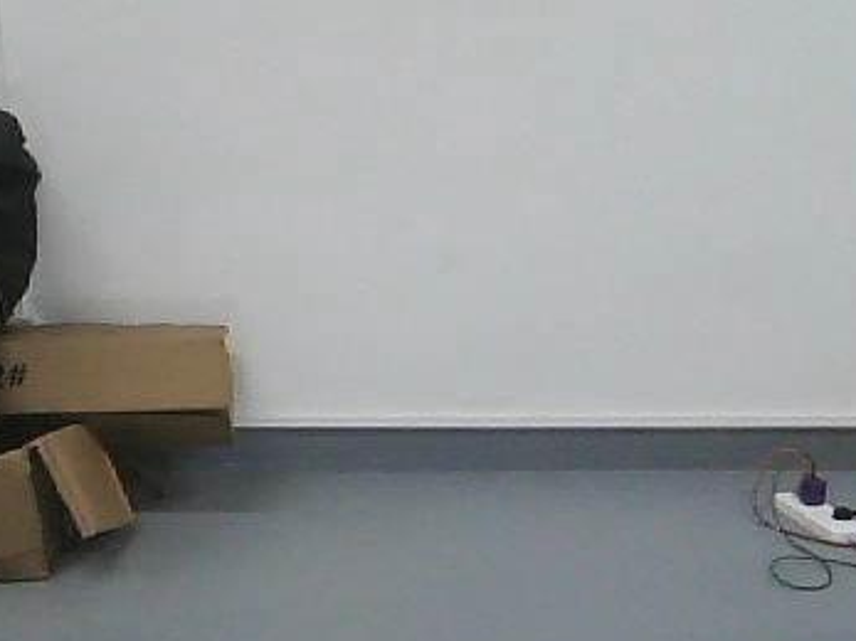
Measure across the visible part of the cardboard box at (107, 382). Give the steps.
True span ≈ 23.2 cm
Opposite edges: (107, 326), (107, 442)
Span in pixels = 442 - 326 = 116 px
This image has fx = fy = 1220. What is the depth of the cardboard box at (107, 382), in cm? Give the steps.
Distance = focal length * true span / span in pixels = 1220 * 23.2 / 116 = 244.0 cm
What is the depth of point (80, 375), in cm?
236.7
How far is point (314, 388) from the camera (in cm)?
267.3
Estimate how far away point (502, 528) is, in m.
2.434
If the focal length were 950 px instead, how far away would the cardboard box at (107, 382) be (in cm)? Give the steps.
Distance = focal length * true span / span in pixels = 950 * 23.2 / 116 = 190.0 cm
